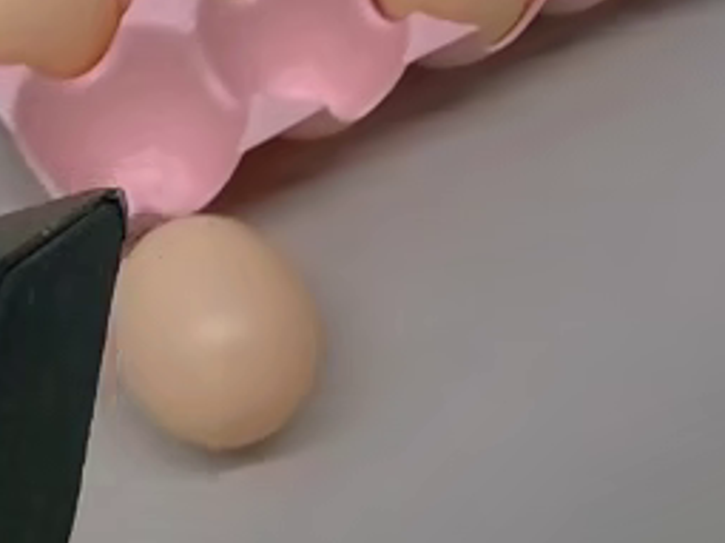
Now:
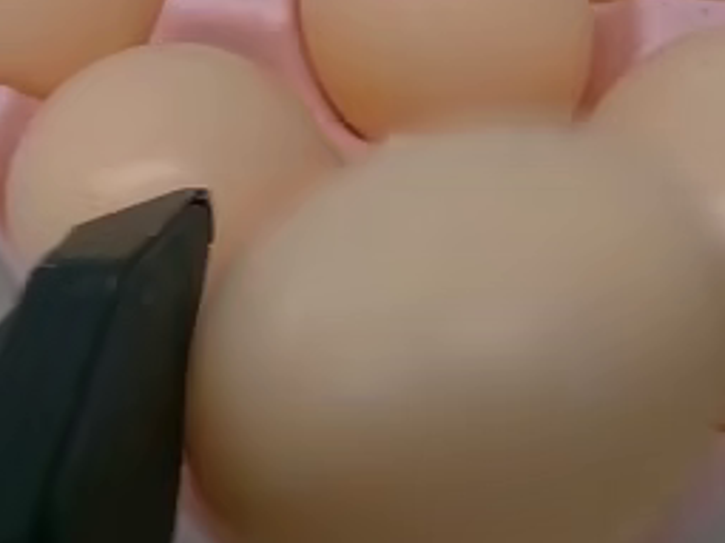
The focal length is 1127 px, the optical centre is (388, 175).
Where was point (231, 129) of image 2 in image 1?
out of view
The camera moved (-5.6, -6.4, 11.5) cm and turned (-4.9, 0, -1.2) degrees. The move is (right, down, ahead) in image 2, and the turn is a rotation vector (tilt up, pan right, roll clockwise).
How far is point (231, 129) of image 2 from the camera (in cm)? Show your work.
Same point in image 1: out of view, so can't triangulate
Depth: about 12.7 cm
